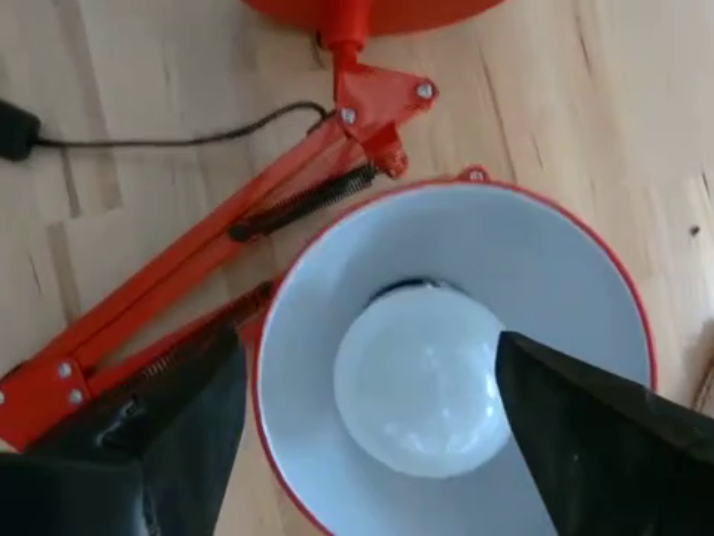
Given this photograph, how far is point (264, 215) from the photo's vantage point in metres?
0.23

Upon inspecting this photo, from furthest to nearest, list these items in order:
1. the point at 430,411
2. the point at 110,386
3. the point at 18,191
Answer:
the point at 18,191 → the point at 110,386 → the point at 430,411

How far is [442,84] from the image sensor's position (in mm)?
287

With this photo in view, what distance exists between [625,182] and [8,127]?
35.3cm

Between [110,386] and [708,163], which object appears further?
[708,163]

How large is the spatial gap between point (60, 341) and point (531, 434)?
221 mm

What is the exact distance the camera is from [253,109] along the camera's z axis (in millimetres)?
266

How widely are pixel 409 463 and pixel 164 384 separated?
98mm

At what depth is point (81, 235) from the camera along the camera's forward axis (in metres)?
0.25

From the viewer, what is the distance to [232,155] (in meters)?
0.26

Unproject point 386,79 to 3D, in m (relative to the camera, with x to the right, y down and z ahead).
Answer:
(0.012, -0.083, 0.215)

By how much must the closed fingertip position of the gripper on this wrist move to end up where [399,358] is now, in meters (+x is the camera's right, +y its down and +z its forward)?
(0.009, 0.009, 0.044)

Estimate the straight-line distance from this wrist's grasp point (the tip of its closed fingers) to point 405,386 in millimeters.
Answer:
47

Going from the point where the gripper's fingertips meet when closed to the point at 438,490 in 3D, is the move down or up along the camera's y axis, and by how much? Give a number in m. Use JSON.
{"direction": "down", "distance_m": 0.056}

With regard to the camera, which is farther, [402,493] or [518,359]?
[402,493]

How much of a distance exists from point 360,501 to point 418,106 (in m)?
0.16

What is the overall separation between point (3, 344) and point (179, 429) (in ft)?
0.78

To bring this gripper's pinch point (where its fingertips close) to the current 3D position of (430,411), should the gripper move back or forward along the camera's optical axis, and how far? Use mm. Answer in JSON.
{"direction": "forward", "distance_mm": 41}

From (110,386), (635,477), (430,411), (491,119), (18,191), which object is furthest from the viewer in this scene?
(491,119)

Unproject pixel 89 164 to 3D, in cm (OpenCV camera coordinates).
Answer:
(-14.4, -5.6, 25.0)

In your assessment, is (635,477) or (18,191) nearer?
(635,477)

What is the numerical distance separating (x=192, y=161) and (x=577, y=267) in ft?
0.65

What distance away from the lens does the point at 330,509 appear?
150mm

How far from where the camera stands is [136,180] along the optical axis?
254mm

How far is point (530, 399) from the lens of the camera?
9.2 centimetres

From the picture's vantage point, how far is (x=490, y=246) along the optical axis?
0.17 metres

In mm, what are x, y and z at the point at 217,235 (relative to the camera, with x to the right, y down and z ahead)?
(-67, -15, 227)
